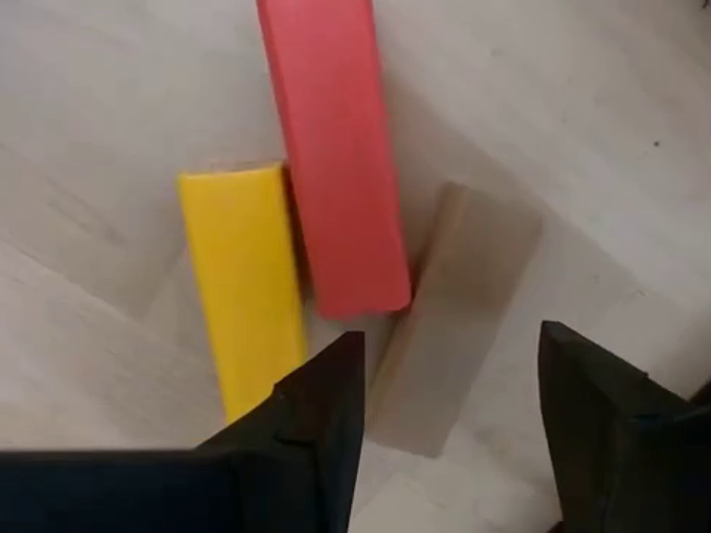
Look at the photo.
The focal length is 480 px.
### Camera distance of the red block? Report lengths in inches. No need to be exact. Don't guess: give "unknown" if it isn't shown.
4

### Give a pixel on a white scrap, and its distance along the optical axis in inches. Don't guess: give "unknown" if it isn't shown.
unknown

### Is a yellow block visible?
yes

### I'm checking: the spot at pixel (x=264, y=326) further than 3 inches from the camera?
yes

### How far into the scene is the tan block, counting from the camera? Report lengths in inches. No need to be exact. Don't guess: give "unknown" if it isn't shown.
5

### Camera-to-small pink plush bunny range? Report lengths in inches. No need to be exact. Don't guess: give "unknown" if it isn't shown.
unknown

